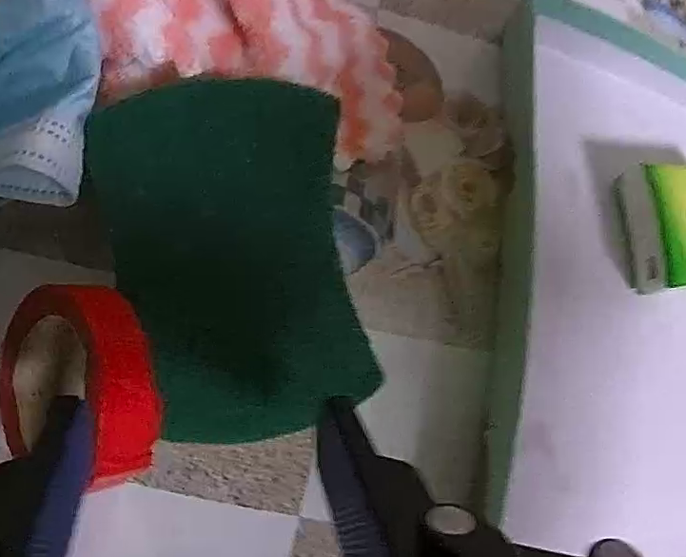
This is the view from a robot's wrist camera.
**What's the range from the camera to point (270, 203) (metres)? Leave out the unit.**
0.154

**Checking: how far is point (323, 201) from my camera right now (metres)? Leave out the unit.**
0.159

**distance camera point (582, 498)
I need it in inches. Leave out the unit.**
7.6

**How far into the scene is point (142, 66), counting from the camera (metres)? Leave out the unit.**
0.146

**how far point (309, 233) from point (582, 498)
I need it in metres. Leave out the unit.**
0.142

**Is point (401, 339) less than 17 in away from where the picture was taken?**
yes

